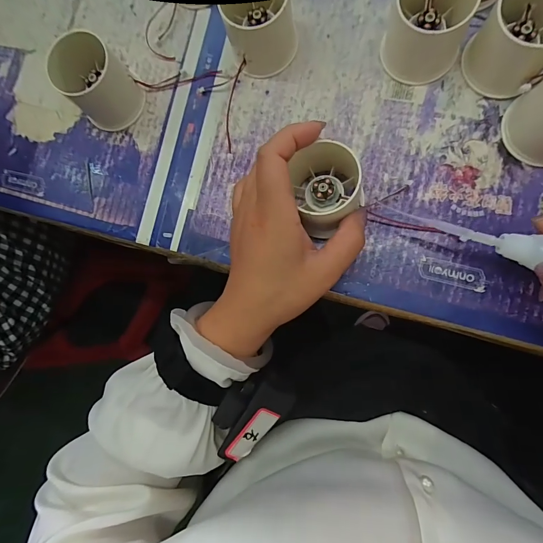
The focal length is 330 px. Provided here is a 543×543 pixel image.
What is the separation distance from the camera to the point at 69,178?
294mm

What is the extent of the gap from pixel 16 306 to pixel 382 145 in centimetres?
49.8

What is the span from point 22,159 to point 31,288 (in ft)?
0.763

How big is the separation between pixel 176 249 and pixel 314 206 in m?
0.121

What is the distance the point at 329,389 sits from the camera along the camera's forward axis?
1.123 ft

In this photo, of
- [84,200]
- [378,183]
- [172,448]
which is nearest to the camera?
[172,448]

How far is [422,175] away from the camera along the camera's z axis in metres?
0.255

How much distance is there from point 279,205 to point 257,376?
0.124 meters

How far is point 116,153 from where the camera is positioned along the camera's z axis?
29.3cm

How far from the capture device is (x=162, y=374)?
0.239m

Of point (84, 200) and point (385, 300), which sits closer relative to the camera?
point (385, 300)

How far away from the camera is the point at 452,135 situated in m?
0.252

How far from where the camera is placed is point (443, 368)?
323 mm

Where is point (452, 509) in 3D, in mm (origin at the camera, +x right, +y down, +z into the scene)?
(102, 135, 190)

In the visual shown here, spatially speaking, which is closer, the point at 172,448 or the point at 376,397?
the point at 172,448

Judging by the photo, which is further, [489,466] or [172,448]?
[489,466]

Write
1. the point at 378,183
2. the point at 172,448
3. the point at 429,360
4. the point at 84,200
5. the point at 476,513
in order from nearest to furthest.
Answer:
the point at 476,513
the point at 172,448
the point at 378,183
the point at 84,200
the point at 429,360

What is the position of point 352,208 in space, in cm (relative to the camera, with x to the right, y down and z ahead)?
(5.6, -4.4, 23.0)

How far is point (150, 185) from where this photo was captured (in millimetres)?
288

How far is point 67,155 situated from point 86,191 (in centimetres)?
4.1

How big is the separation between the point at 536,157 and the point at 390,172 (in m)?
0.101

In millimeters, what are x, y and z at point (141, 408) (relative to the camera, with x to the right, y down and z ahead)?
(-93, 98, 239)

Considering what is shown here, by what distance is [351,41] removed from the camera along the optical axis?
26.9cm
